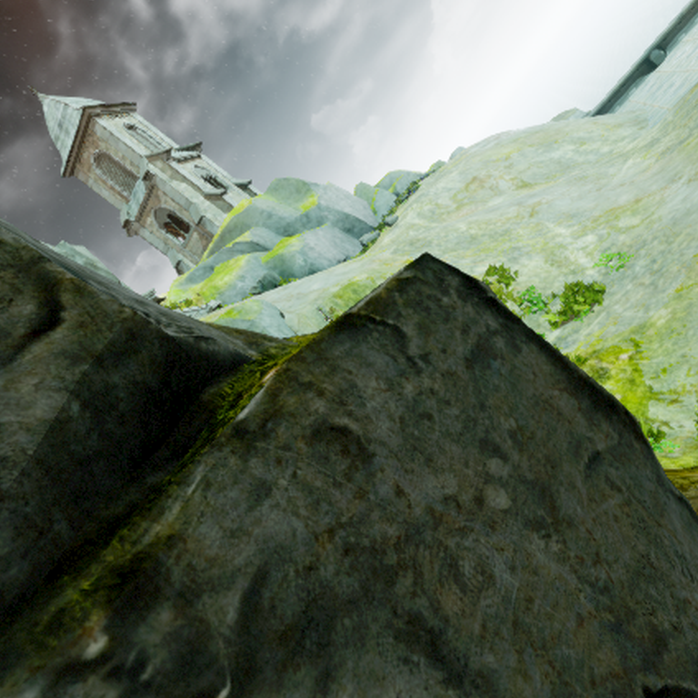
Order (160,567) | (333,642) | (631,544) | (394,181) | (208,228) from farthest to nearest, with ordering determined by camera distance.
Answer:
(208,228) → (394,181) → (631,544) → (333,642) → (160,567)

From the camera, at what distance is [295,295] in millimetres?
17595

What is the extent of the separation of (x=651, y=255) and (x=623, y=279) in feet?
2.21

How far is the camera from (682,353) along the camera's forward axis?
26.4ft

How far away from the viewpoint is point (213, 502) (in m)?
0.94

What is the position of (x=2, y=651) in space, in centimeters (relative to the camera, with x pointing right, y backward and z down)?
(-47, -69, 41)

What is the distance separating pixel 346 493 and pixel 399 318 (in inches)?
22.4

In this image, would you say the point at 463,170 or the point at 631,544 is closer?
the point at 631,544

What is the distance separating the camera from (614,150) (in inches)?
780

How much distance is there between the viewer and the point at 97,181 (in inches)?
1523

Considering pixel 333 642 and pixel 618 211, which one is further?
pixel 618 211

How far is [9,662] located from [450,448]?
94 centimetres

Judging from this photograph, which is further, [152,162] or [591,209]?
[152,162]

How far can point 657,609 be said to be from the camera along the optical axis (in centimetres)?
136

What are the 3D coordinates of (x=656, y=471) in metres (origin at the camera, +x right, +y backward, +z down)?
(1.05, -1.84, 0.42)

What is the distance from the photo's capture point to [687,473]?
4.83m

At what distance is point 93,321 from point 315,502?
59 centimetres

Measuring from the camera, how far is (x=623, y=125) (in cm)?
2123

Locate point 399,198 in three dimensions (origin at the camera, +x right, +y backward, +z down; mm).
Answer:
(2816, -29966, -8555)

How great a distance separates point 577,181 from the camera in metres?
17.1

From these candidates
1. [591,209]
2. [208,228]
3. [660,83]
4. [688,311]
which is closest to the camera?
[688,311]

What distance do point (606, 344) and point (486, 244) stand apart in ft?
23.6

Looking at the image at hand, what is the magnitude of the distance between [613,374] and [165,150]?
35268 millimetres
